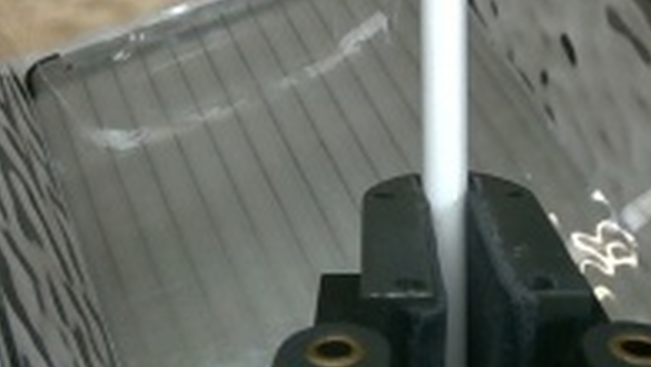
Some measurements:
Can you estimate how far the surface at column 509, row 121 is from the surface at column 552, row 145? -> Approx. 16 mm
what depth is the surface at column 509, row 121 at -> Approx. 230 mm
Measure the surface at column 165, row 358 to the surface at column 105, row 198, straight line. -> Approx. 55 mm
